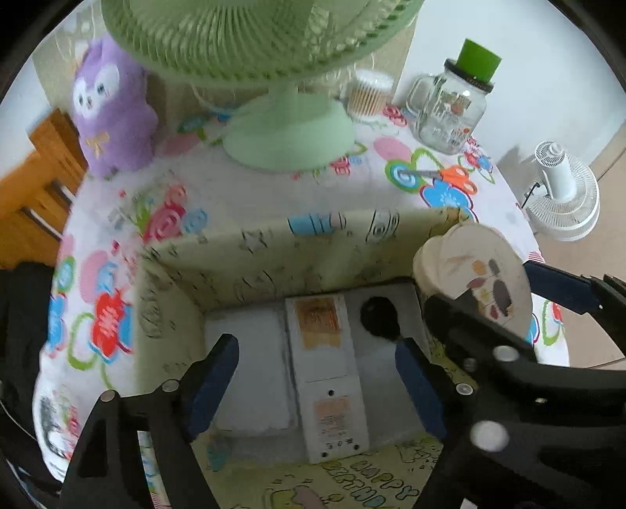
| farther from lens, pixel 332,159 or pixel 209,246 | Pixel 332,159. |
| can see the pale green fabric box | Yes. |
